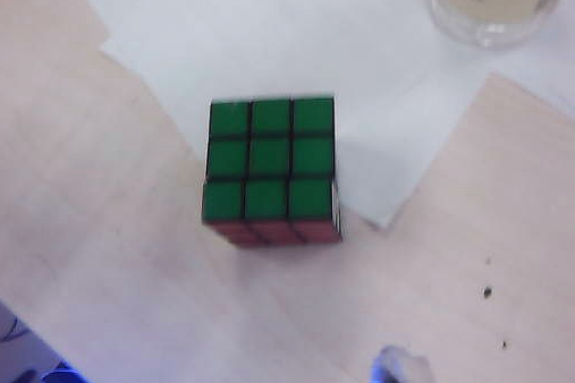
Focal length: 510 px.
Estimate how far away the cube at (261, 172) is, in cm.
22.5
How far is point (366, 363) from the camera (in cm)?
24.8
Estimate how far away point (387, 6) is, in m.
0.302
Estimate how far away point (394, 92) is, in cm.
28.6
